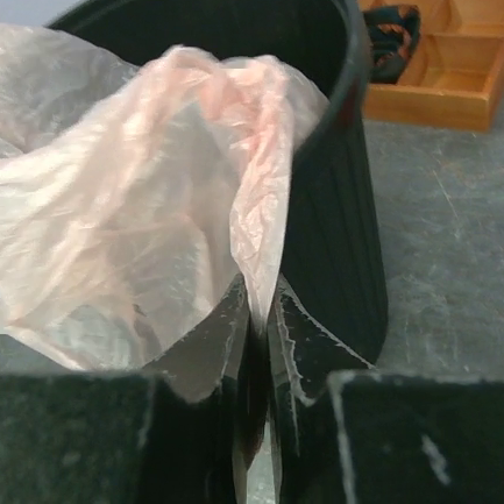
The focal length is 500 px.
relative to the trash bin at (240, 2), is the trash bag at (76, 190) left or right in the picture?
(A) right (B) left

(B)

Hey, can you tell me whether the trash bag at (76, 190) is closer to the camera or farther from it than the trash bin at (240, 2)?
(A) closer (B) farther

(A)

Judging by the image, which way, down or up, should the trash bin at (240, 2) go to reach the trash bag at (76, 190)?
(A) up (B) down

(B)

